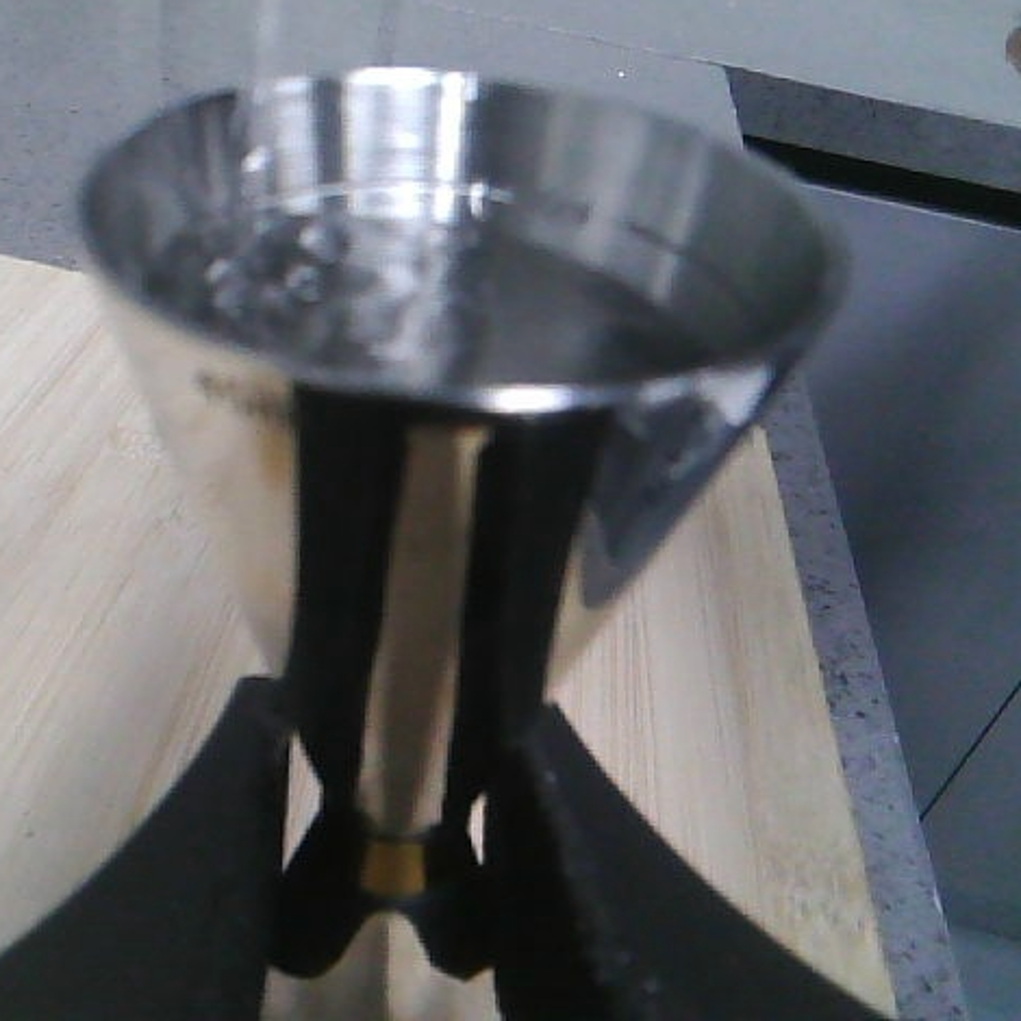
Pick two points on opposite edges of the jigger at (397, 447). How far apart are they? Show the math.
True size ~ 8.5 cm
Opposite edges: (397, 70), (397, 913)
Size in pixels = 913 - 70 = 843 px
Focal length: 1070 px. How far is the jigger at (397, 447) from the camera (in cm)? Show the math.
Depth = focal length * true size / size in pixels = 1070 * 8.5 / 843 = 10.8 cm
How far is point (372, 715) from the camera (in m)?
0.090
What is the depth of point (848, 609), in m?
0.278
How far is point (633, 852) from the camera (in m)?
0.084
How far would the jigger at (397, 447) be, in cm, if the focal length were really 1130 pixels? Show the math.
Depth = focal length * true size / size in pixels = 1130 * 8.5 / 843 = 11.4 cm
